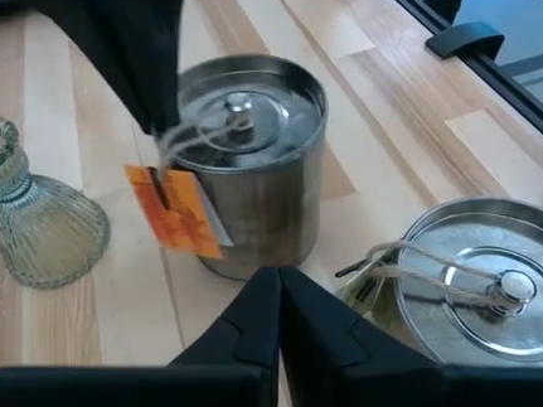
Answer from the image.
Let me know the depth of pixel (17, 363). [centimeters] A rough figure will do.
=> 22cm
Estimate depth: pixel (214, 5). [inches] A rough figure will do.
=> 18in
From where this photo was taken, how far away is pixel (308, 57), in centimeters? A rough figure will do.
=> 39cm
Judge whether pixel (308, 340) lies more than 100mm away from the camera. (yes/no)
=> no
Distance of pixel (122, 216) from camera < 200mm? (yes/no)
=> no
